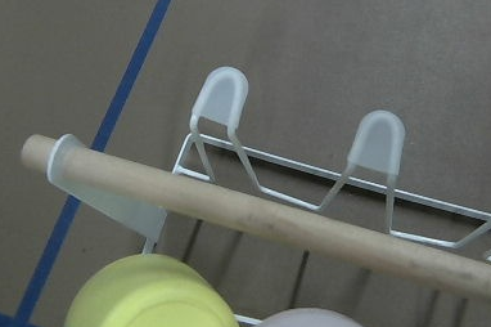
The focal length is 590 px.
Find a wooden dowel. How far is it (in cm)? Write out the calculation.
Location: (357, 236)
Opposite edges: (355, 263), (365, 230)
Size in the image = √((365 − 355)² + (263 − 230)²) = 34 px
Physical size ≈ 1.2 cm
Depth = focal length × physical size / size in the image = 590 × 1.2 / 34 = 20.8 cm
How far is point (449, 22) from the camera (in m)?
0.435
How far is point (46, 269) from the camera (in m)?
0.383
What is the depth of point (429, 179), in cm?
39.3
